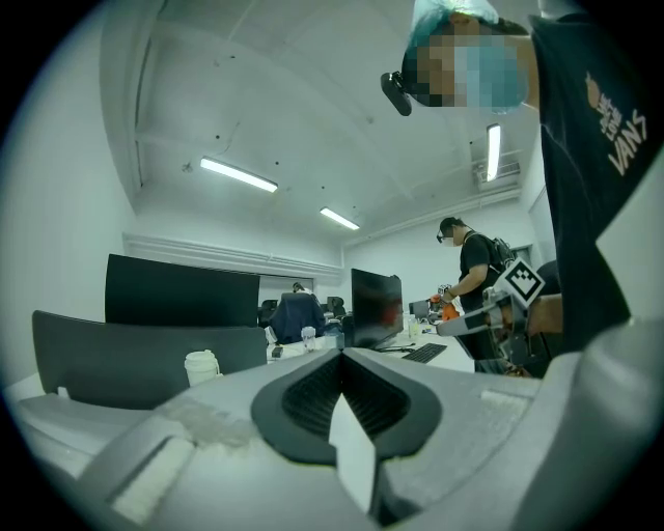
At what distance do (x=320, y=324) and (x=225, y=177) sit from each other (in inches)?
113.34

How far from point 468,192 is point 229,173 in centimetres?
467.9

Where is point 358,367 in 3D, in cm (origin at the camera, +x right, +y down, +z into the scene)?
(1.5, 6.3, 8.8)

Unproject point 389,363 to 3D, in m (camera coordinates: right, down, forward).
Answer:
(0.033, 0.059, 0.084)

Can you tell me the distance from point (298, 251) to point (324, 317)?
242.5 cm

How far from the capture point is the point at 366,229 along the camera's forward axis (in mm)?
4179

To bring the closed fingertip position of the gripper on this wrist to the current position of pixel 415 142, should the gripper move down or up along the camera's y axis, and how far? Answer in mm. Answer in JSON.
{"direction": "up", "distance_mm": 2030}

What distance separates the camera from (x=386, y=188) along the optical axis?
2937 mm

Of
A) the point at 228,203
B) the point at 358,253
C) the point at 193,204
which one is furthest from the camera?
the point at 358,253

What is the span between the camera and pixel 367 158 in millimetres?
2275

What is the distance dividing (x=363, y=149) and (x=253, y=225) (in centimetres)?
252.0

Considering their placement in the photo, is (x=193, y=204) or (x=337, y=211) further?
(x=337, y=211)

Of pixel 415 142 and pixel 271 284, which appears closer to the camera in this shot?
pixel 415 142

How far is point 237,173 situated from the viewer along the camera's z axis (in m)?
1.722

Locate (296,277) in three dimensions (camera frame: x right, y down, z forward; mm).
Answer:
(-952, 257, 3757)

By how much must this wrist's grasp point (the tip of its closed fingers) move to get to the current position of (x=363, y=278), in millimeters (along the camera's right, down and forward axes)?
(118, -2, 575)

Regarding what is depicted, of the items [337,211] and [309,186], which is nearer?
[309,186]

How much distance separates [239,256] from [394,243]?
3320 millimetres

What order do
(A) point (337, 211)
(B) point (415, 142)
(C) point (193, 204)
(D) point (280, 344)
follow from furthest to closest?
(A) point (337, 211) → (C) point (193, 204) → (B) point (415, 142) → (D) point (280, 344)

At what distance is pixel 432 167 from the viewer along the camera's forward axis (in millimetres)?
2363

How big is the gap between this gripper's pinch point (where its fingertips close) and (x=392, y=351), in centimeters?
89.2

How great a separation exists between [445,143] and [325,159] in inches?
80.80

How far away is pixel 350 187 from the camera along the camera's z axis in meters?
2.886

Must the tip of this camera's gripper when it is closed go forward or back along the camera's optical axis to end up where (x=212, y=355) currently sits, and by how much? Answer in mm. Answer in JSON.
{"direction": "forward", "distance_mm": 212}

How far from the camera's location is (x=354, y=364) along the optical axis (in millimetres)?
93

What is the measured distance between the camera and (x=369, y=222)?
4053 mm

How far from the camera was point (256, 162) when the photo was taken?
83.58 inches
